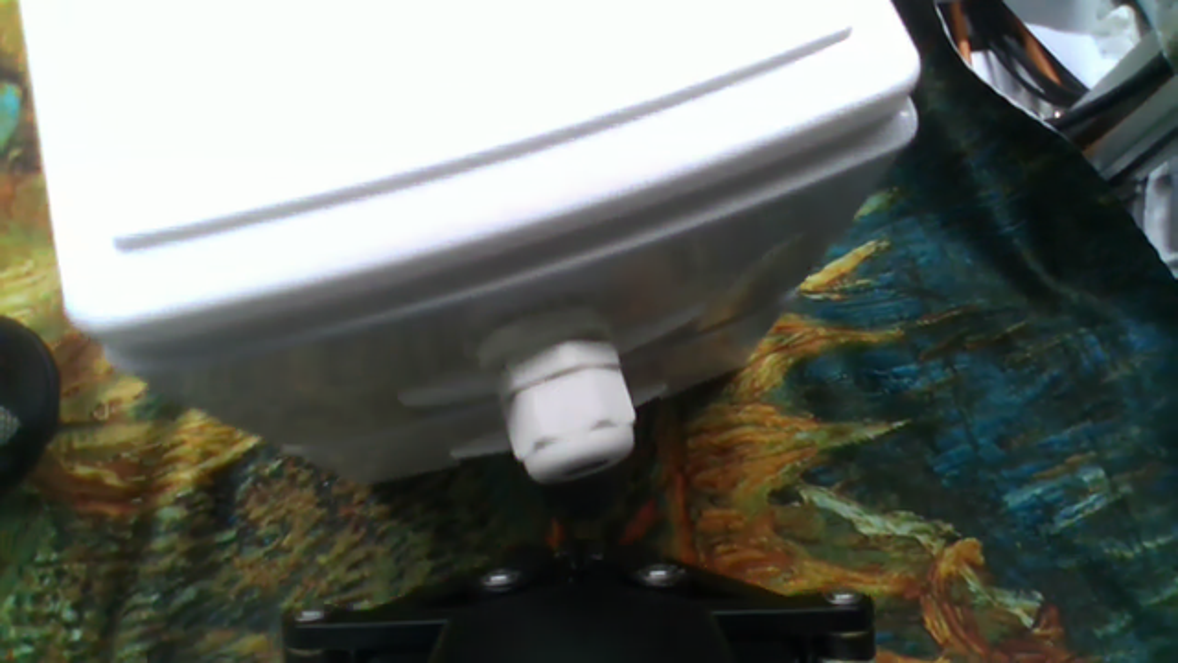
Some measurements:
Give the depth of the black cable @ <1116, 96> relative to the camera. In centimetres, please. 30.2
